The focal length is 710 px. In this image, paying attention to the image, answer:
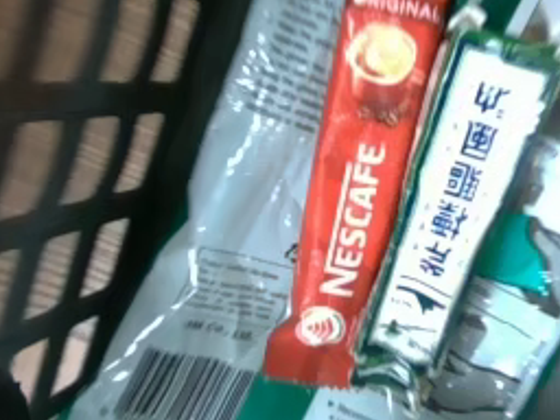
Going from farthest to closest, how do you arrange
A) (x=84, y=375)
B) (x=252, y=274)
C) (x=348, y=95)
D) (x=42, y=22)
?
(x=84, y=375), (x=252, y=274), (x=348, y=95), (x=42, y=22)

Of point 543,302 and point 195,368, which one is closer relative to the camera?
point 543,302

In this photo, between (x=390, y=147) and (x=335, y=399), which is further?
(x=335, y=399)

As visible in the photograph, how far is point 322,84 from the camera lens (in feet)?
0.675

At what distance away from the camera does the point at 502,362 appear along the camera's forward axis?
8.51 inches

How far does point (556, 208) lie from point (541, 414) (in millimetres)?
71

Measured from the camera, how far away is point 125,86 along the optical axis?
0.202 metres

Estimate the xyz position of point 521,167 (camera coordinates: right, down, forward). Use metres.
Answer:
(0.064, -0.011, 0.182)

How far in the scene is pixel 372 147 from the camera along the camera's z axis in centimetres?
20.2

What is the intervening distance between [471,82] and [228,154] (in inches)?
3.09

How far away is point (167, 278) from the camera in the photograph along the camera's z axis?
0.762 feet

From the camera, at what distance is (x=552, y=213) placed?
0.654 ft

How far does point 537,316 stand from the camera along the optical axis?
20.9 centimetres

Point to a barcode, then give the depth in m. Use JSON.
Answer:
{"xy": [171, 390], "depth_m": 0.240}

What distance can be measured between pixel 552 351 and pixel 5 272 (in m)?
0.156

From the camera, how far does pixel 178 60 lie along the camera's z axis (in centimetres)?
21.7

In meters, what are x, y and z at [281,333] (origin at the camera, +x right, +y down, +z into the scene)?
(0.001, 0.038, 0.225)

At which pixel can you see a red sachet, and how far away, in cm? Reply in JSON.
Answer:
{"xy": [364, 134], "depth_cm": 20.1}

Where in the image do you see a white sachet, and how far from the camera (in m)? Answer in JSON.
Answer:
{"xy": [462, 197], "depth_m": 0.182}

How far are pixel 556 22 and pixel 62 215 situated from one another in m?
0.147
